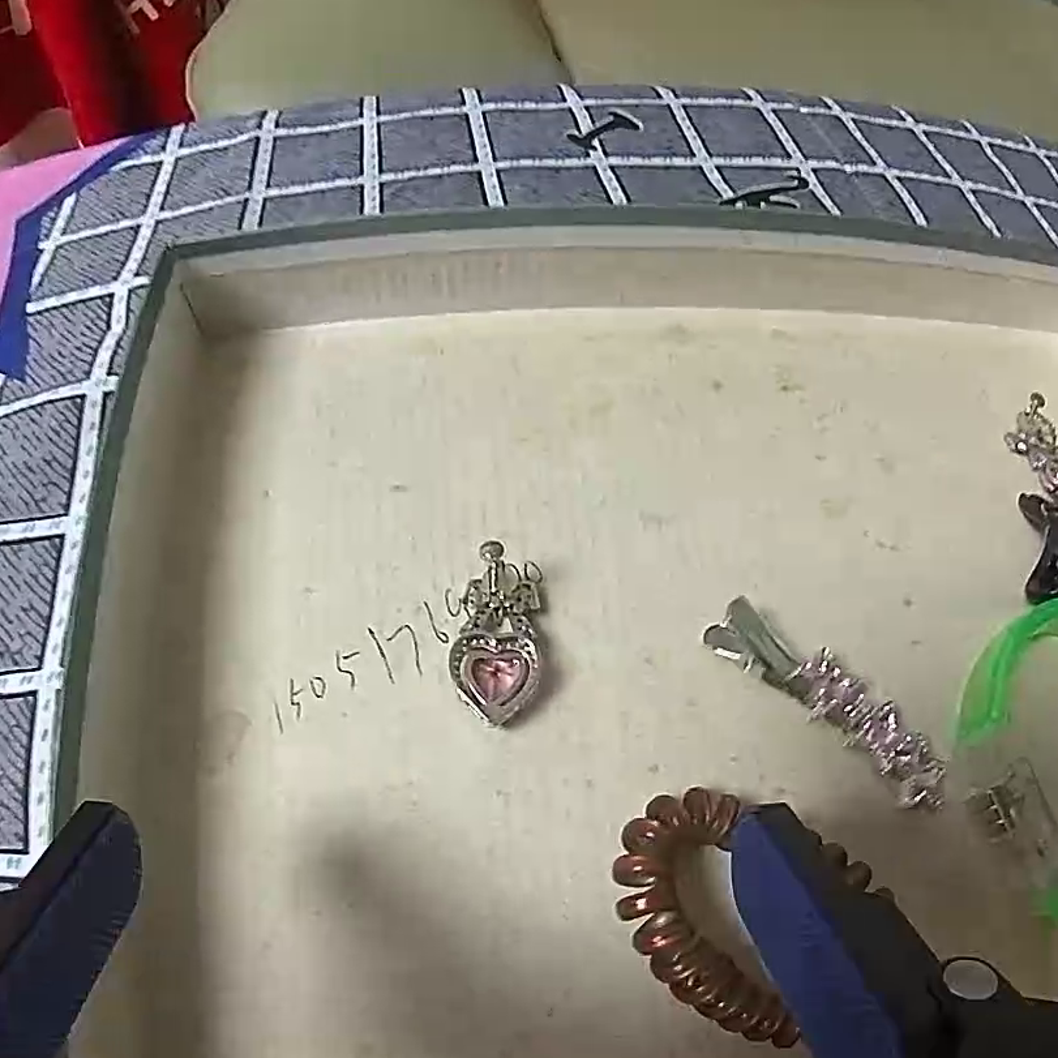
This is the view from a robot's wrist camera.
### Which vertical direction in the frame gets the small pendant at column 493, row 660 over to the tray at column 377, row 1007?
Down

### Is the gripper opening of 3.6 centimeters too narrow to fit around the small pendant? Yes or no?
No

